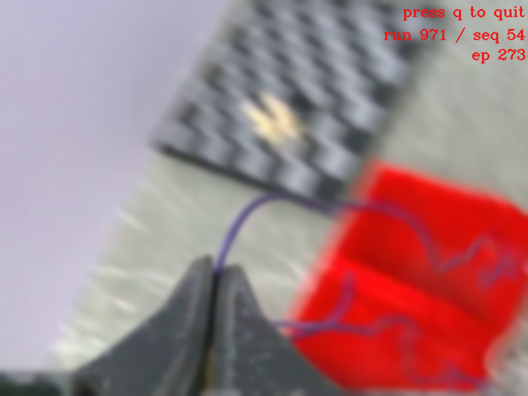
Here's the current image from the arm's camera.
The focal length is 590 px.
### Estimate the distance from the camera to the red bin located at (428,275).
63.1 centimetres

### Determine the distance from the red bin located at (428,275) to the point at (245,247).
23.2 centimetres

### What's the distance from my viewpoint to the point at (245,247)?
75.2 centimetres

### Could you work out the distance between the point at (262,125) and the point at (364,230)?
21.4 centimetres

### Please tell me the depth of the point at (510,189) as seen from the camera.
63.8 centimetres

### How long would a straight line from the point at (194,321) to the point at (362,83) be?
70.0 centimetres

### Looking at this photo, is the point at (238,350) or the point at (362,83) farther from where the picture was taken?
the point at (362,83)

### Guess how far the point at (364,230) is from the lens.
63.3 centimetres

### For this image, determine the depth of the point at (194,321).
10.0 centimetres

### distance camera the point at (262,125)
76.7 centimetres

